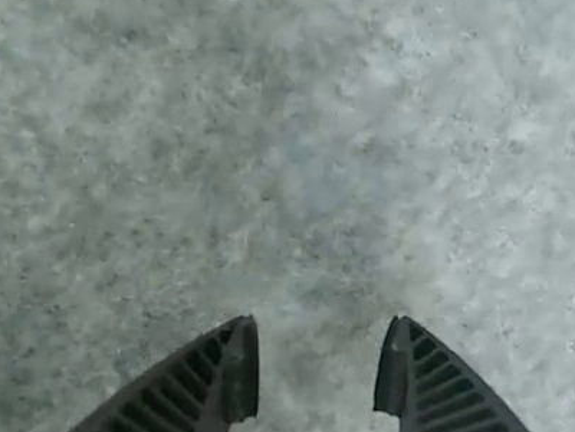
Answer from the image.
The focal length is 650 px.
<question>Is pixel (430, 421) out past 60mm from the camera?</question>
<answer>yes</answer>
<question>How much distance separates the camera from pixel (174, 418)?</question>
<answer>100mm or so.</answer>
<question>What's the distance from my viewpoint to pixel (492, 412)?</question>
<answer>Estimated at 101mm.</answer>
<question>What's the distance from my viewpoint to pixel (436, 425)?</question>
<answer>The depth is 101mm.</answer>
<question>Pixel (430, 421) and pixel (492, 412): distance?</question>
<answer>My estimate is 10mm.</answer>
